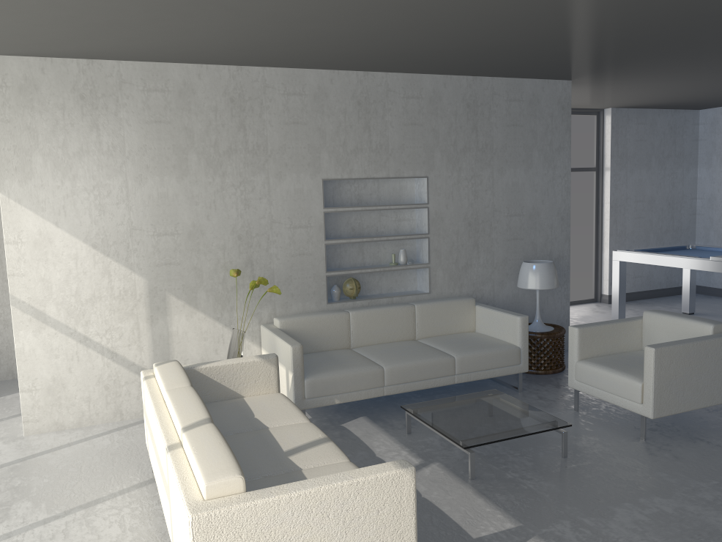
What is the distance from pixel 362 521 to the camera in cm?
227

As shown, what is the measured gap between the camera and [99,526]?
10.4ft

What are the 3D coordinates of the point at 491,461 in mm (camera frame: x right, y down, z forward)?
(754, 1101, 3744)

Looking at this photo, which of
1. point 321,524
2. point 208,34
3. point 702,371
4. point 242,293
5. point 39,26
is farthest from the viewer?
point 242,293

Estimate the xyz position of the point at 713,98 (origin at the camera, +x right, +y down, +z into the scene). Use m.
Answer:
(4.10, -2.00, 7.53)

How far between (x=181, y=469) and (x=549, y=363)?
12.4 ft

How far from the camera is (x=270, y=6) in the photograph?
3.23m

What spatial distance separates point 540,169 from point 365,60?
2063 millimetres

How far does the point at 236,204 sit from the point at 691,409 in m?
3.35

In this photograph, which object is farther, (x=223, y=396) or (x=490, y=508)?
(x=223, y=396)

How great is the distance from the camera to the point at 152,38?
150 inches

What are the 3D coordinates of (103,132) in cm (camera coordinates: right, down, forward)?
(-174, -93, 440)

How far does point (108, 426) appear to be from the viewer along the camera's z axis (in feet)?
14.9

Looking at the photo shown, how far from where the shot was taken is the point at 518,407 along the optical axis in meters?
4.08

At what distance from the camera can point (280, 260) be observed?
498 centimetres

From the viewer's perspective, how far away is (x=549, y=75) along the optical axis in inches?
219

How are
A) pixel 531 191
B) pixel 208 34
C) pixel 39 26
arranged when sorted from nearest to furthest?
pixel 39 26, pixel 208 34, pixel 531 191

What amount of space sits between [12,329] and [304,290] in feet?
9.08

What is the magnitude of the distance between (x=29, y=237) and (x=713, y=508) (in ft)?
14.1

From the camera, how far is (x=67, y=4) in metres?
3.08

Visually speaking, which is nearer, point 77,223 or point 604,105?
point 77,223

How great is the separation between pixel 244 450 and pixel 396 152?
9.74 ft

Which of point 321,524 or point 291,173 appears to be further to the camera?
point 291,173
